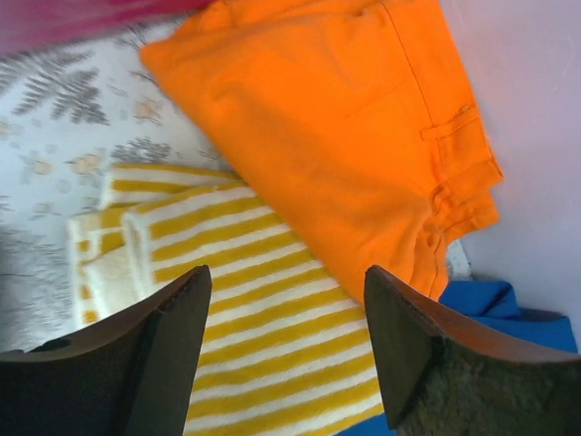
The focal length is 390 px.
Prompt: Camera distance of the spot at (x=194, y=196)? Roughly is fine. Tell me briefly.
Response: From where the picture was taken, the spot at (x=194, y=196) is about 25 cm away.

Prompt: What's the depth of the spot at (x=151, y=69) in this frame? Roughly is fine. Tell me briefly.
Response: The spot at (x=151, y=69) is at a depth of 27 cm.

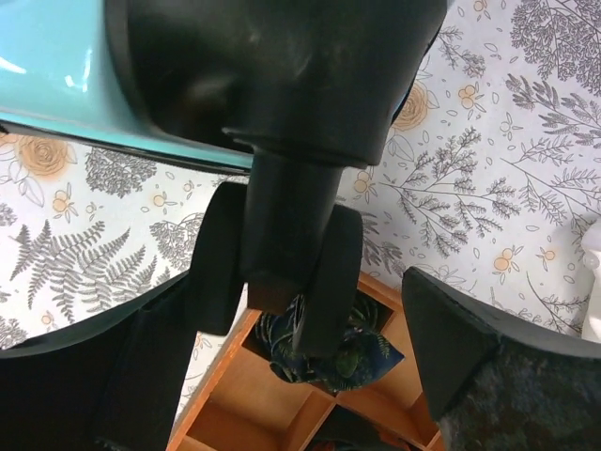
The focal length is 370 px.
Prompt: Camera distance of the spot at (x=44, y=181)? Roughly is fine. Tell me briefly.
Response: From where the picture was taken, the spot at (x=44, y=181) is about 29 cm away.

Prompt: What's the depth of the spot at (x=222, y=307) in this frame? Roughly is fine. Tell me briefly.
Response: The spot at (x=222, y=307) is at a depth of 12 cm.

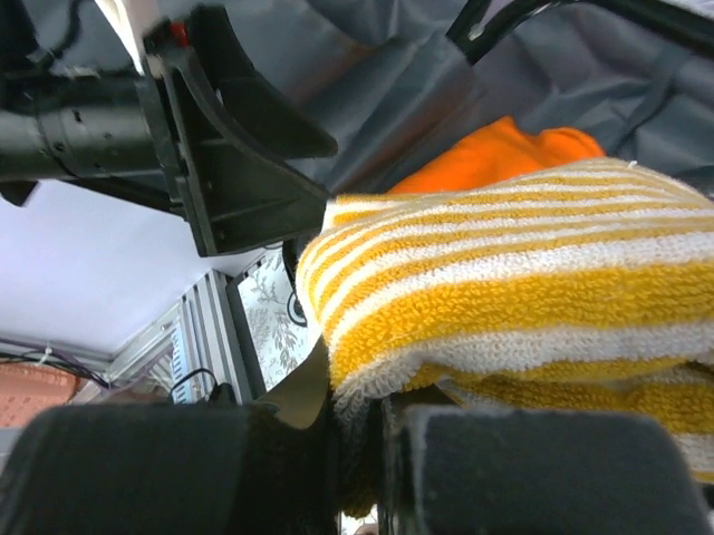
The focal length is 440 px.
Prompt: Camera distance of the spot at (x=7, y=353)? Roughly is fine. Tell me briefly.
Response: From where the picture was taken, the spot at (x=7, y=353) is about 68 cm away.

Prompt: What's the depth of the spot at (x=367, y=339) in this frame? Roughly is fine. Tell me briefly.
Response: The spot at (x=367, y=339) is at a depth of 9 cm.

